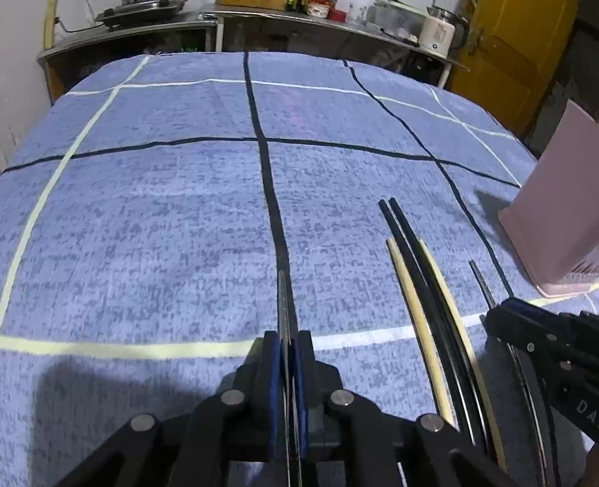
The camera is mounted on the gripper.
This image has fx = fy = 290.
> the depth at the thin dark metal chopstick at (285,304)? [inches]
5.3
> Could you estimate how far the point at (182,290) is from the camera? [inches]
5.1
> I want to know how far the point at (223,156) is from the camera. [inches]
7.8
> Depth of the point at (523,316) from the viewer? [inches]
4.9
> Let me know the depth of the point at (418,383). [inches]
4.8
> Does the point at (446,54) appear deeper in the image than the point at (481,187)? Answer yes or no.
yes
> How far does the camera sit from the point at (107,110)? [inches]
9.0
